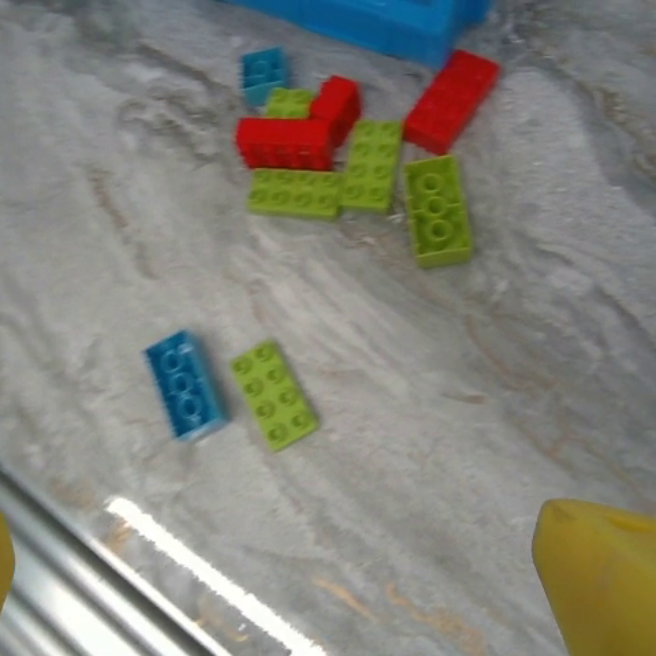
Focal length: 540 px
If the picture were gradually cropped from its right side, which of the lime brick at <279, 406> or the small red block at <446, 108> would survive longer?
the lime brick
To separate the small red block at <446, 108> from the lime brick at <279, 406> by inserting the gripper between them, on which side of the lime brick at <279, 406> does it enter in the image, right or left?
right
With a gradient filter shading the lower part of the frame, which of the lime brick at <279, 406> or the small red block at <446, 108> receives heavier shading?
the lime brick
